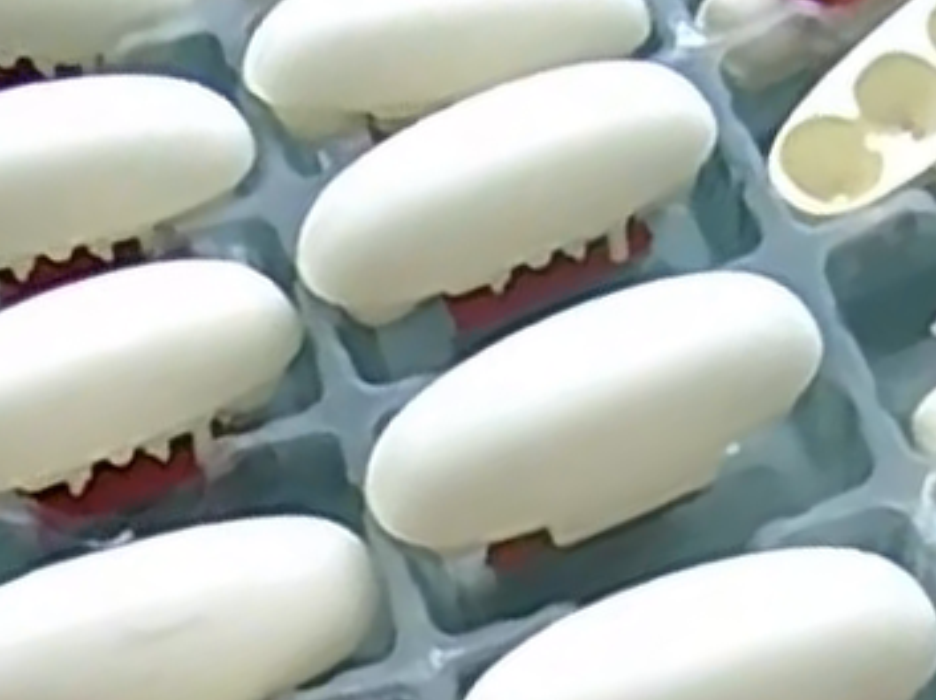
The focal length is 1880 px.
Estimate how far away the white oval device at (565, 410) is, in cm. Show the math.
Endpoints: (374, 519), (813, 316)
Actual size ≈ 7.0 cm
Size in pixels = √((813 - 374)² + (519 - 316)²) = 484 px
Distance = focal length · actual size / size in pixels = 1880 · 7.0 / 484 = 27.2 cm
